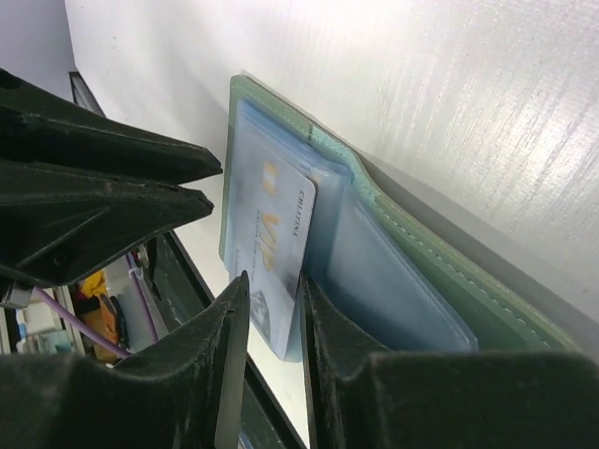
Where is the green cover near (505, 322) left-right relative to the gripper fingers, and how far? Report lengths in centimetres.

right: 5.6

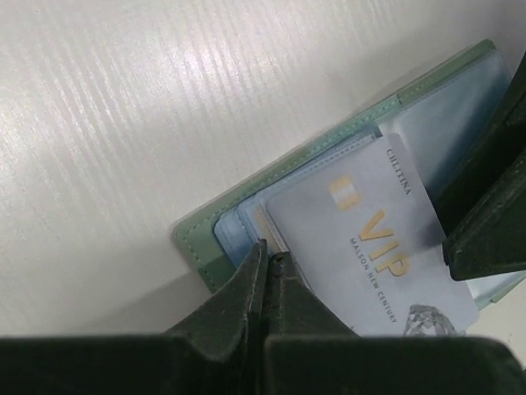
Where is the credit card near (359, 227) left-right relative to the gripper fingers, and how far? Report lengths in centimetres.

right: 2.9

